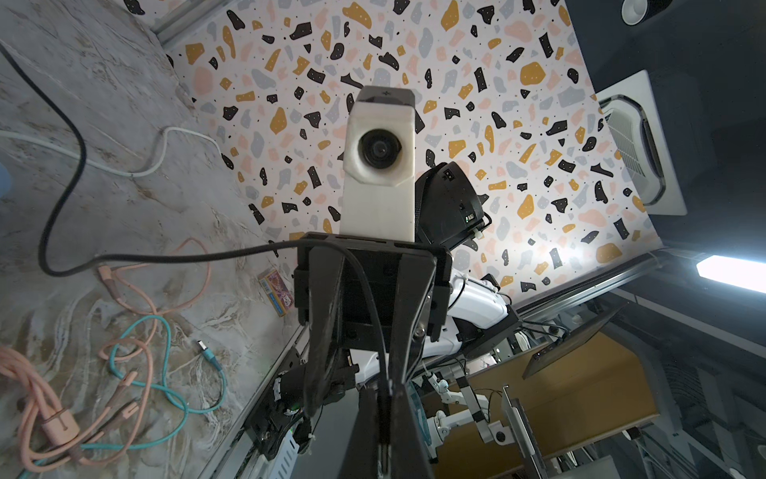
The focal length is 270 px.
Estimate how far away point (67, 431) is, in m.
0.208
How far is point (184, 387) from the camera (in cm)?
32.4
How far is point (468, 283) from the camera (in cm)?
38.3
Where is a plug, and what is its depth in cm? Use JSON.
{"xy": [208, 355], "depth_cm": 36.2}
